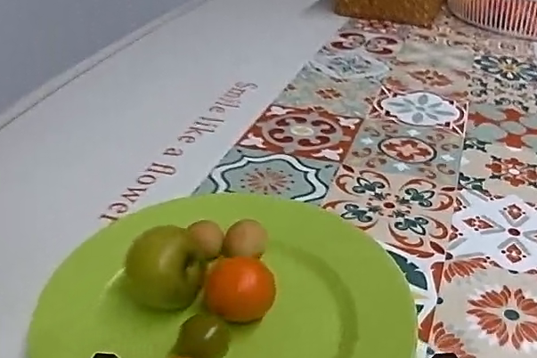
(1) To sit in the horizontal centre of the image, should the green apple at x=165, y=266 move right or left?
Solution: right
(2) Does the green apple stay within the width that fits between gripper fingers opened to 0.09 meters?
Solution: yes
